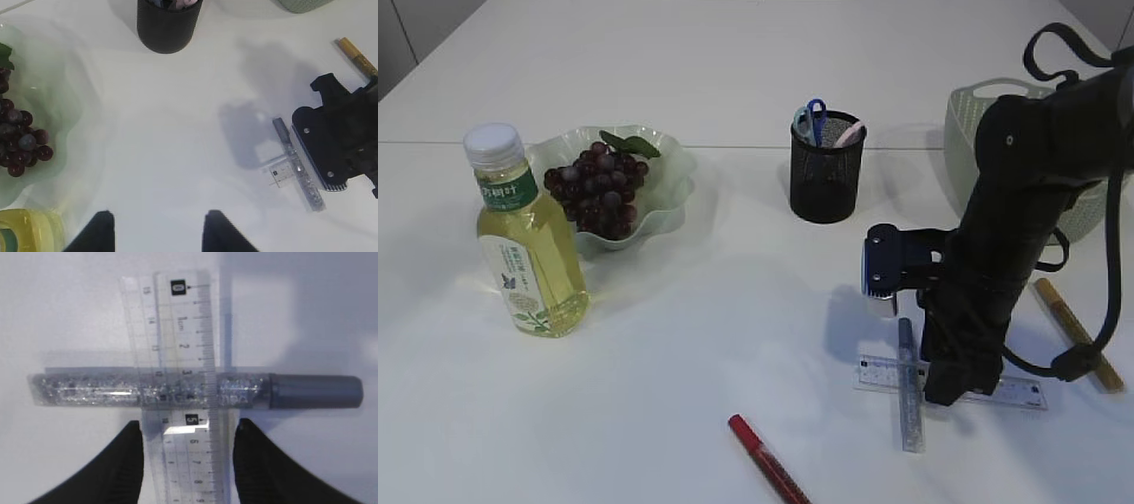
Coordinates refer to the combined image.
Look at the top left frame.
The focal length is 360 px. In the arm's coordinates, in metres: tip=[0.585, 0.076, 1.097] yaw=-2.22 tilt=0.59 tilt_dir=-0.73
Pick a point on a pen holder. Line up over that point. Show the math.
Pen holder: pixel (172, 16)
Spot straight below the gripper: (141, 224)
Gap right in the image ≈ 0.030 m
Gap up in the image ≈ 0.233 m
Image right, in the arm's axes = (cos(yaw), sin(yaw)) = (cos(-2.22), sin(-2.22)) = (-0.605, -0.797)
Image up, in the arm's axes = (-sin(yaw), cos(yaw)) = (0.797, -0.605)
Move = gap right × image right + gap up × image up = 0.030 × (-0.605, -0.797) + 0.233 × (0.797, -0.605) = (0.168, -0.165) m
New position = tip + move = (0.585, 0.076) + (0.168, -0.165) = (0.753, -0.089) m
Distance to move = √(0.168² + (-0.165)²) = 0.235 m
Lined up already (within 0.02 m)? 0.235 ≥ 0.02, so no
